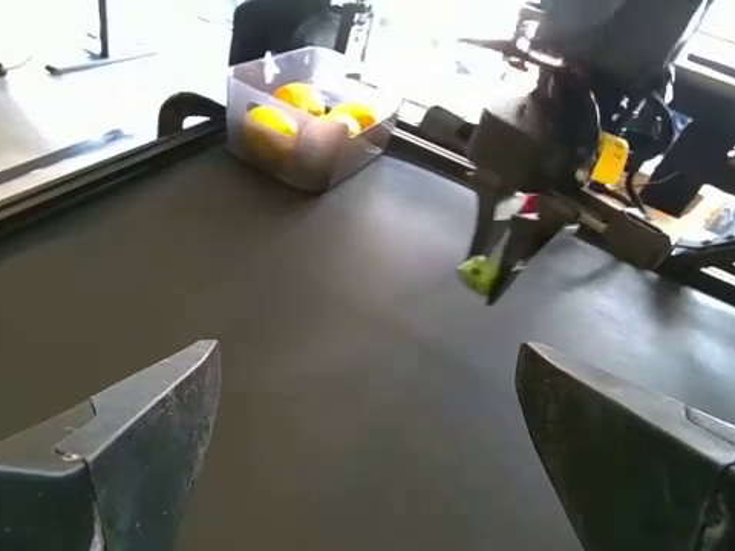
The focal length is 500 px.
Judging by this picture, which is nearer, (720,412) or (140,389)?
(140,389)

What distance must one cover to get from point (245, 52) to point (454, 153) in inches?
80.39

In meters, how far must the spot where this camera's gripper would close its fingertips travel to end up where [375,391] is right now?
0.23

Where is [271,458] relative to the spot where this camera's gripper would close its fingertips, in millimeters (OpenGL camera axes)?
(-54, -82, -162)

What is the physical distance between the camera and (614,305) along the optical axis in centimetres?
49.4

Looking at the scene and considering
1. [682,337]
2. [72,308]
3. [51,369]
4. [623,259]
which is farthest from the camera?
[623,259]

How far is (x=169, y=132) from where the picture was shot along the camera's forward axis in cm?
52.3

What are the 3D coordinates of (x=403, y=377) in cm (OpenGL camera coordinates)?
(2.4, -7.1, -34.7)

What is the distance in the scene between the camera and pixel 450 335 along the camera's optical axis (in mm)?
394

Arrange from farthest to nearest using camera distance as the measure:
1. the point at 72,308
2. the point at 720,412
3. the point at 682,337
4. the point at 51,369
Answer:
the point at 682,337, the point at 720,412, the point at 72,308, the point at 51,369

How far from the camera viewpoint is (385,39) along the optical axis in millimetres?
2448

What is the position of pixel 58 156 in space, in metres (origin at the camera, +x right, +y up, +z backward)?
(-1.266, 0.488, -1.922)

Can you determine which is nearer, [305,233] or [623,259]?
[305,233]

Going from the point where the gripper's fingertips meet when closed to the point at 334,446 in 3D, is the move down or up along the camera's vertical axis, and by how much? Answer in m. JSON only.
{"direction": "down", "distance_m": 0.080}

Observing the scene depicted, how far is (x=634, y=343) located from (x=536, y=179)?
0.758 feet

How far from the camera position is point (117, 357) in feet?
0.95

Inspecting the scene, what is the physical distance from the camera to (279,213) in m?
0.46

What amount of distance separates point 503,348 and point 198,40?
3.48 meters

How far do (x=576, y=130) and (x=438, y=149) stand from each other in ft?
1.15

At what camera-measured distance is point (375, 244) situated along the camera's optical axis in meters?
0.46

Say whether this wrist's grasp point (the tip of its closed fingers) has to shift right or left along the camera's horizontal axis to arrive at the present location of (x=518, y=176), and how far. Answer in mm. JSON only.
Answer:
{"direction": "right", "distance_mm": 89}

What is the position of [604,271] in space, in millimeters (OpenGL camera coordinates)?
(245, 4, -539)

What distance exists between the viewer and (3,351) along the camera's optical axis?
0.888 feet

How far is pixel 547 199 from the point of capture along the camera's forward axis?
1.049ft

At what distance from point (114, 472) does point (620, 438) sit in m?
0.07

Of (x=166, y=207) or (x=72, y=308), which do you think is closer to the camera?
(x=72, y=308)

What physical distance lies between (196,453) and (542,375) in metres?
0.07
